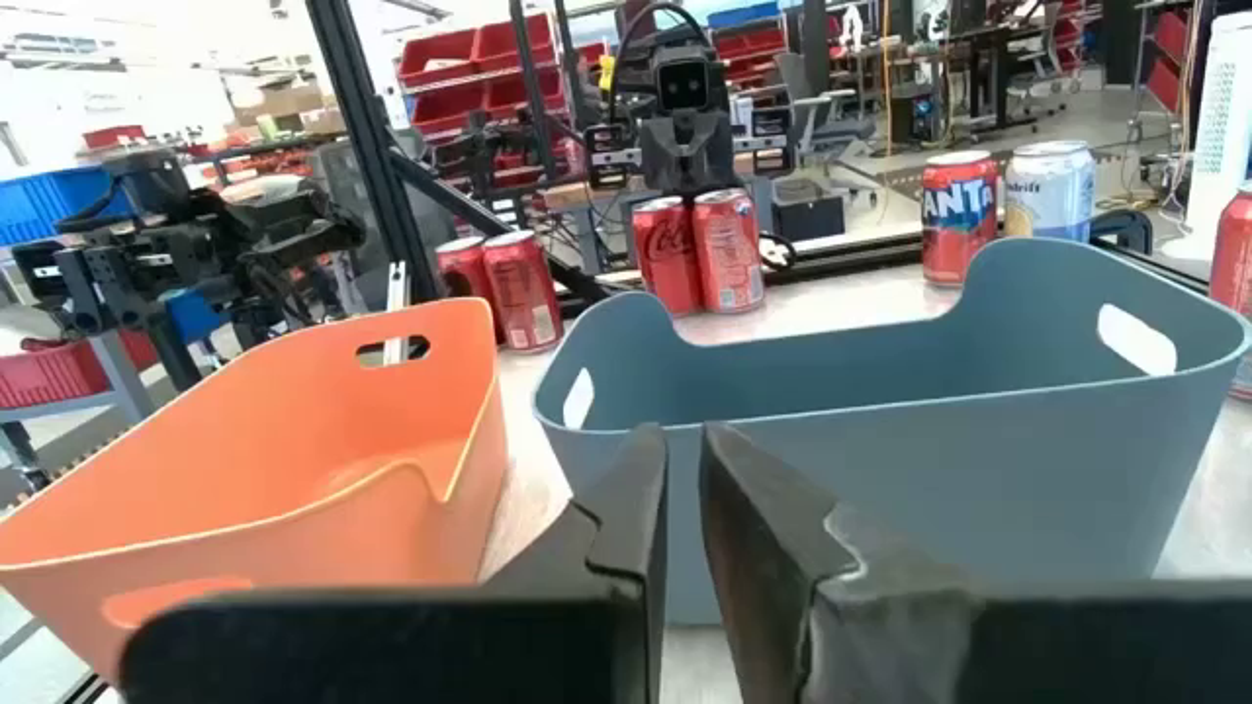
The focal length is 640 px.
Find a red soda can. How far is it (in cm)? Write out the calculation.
Location: (658, 218)
Edge pixels: (640, 262), (694, 251)
Size in pixels = sqrt((694 - 640)^2 + (262 - 251)^2) = 55 px
Actual size ≈ 5.8 cm
Distance from the camera = focal length * actual size / size in pixels = 640 * 5.8 / 55 = 67.5 cm
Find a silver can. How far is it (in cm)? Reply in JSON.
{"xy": [1049, 176], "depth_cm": 54.4}
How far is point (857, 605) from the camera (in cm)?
5.2
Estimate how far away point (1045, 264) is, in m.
0.344
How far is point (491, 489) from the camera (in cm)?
41.8
